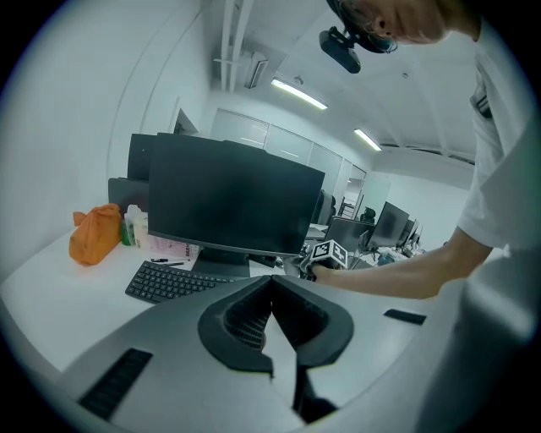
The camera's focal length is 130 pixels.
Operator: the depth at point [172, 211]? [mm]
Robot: 334mm
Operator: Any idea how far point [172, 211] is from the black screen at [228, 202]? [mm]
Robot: 181mm
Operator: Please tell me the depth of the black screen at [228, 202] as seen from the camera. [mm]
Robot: 362mm
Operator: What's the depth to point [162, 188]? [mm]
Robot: 311mm
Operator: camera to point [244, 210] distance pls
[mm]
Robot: 378mm
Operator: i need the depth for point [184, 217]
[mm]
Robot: 347mm
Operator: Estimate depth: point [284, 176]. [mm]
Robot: 375mm
